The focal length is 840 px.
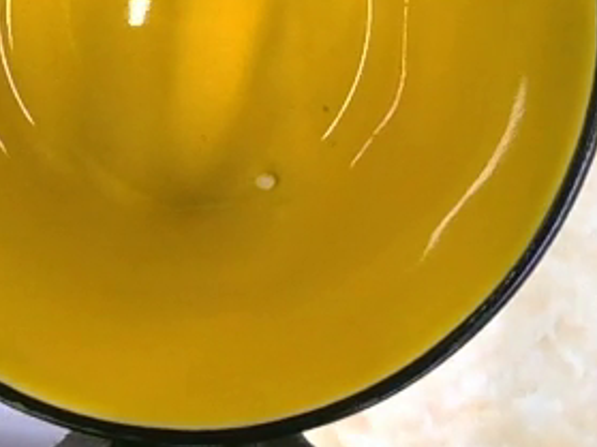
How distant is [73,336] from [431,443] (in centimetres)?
17.8

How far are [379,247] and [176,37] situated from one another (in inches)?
1.76

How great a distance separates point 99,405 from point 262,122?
0.180 feet

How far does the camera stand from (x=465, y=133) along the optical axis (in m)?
0.111

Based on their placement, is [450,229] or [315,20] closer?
[450,229]

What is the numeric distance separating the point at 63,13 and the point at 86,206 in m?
0.028

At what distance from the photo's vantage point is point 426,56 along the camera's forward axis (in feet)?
0.388

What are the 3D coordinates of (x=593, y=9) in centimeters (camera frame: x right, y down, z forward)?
(3.1, -2.2, 9.3)

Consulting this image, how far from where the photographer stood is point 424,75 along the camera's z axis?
11.9 cm

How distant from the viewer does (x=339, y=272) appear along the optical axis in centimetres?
11.3

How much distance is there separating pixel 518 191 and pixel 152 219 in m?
0.055

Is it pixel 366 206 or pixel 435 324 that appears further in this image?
pixel 366 206

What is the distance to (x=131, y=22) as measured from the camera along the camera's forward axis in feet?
0.413

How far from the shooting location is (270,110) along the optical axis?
0.130 m

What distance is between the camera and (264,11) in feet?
0.419

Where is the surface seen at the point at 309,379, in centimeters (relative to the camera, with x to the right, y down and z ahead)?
(0.1, 1.8, 9.8)

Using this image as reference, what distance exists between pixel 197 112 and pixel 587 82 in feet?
0.190

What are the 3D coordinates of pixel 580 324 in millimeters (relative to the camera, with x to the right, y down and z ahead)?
(85, 31, 261)

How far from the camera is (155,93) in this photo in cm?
12.8

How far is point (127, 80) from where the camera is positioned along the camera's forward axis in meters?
0.127
